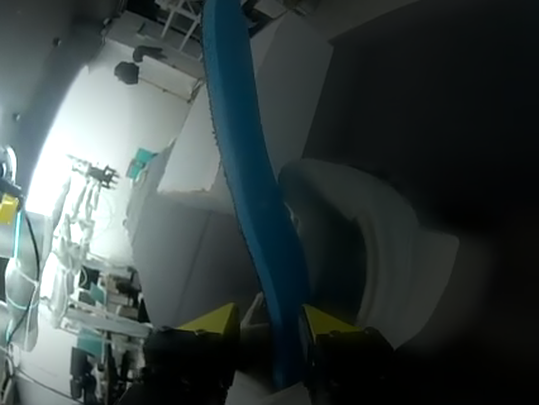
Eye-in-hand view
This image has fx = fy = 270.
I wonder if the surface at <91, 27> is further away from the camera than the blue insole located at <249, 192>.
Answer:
Yep
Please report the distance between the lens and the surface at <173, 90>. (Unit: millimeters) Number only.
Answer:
4377
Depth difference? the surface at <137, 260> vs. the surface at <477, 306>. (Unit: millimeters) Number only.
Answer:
1082
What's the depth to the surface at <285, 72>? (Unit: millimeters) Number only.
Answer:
319
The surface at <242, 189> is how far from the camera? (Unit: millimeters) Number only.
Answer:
102
